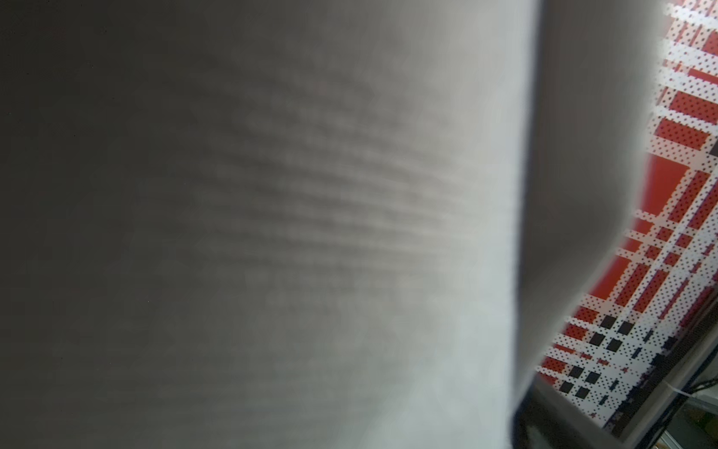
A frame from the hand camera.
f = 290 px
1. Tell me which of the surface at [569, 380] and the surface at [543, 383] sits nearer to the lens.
The surface at [543, 383].
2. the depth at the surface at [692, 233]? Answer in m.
0.428 m.
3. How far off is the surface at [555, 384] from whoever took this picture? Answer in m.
0.531 m.
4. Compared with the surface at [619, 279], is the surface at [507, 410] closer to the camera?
Yes.
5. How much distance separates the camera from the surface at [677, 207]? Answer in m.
0.420 m.
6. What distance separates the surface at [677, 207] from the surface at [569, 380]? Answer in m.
0.317 m.
